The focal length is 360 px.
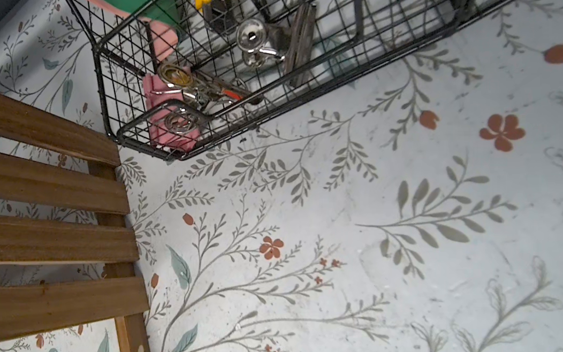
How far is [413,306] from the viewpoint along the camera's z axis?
20.2cm

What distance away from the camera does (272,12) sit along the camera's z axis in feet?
0.841

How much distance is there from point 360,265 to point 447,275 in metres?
0.040

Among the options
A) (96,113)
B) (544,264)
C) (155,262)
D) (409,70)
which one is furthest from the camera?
(96,113)

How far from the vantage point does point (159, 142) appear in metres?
0.229

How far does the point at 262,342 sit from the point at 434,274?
101mm

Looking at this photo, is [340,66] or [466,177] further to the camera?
[340,66]

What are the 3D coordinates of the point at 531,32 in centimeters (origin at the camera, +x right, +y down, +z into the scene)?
(11.6, -6.3, 21.1)

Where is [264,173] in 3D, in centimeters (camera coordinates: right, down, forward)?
(-1.3, -0.2, 23.9)

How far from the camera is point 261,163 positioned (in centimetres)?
24.1

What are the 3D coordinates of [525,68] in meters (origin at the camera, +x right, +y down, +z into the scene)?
(0.113, -0.047, 0.209)

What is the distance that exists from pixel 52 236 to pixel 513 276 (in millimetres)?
239

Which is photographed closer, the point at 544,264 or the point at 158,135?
the point at 544,264

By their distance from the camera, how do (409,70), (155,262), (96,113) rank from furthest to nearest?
(96,113) → (155,262) → (409,70)

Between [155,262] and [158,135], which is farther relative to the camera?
[155,262]

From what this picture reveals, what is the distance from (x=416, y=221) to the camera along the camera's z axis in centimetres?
20.9

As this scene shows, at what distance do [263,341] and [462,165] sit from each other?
14.1 cm

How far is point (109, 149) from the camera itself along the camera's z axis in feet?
0.884

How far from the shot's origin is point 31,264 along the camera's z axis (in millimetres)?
171

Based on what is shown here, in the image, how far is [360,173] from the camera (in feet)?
0.728

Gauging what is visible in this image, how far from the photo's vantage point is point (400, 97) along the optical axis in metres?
0.223

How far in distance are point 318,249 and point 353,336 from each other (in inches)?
1.88

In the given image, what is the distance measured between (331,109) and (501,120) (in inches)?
3.21
